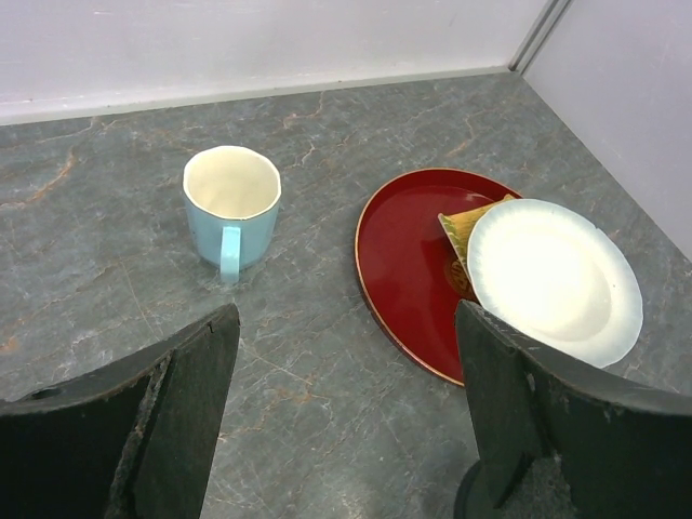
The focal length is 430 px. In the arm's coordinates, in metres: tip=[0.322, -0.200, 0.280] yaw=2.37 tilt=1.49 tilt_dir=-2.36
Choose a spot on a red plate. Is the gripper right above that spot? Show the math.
Red plate: at (414, 281)
Spot straight below the gripper: (279, 455)
Error right in the image ≈ 0.136 m
Error up in the image ≈ 0.190 m
Image right, in the arm's axes = (cos(yaw), sin(yaw)) = (cos(2.37), sin(2.37)) = (-0.717, 0.697)
Image up, in the arm's axes = (-sin(yaw), cos(yaw)) = (-0.697, -0.717)
Move = error right · image right + error up · image up = 0.136 · (-0.717, 0.697) + 0.190 · (-0.697, -0.717) = (-0.230, -0.041) m
New position = tip + move = (0.322, -0.200) + (-0.230, -0.041) = (0.092, -0.241) m
Length of the move = √((-0.230)² + (-0.041)²) = 0.234 m
Lined up (within 0.02 m)? 0.234 ≥ 0.02, so no
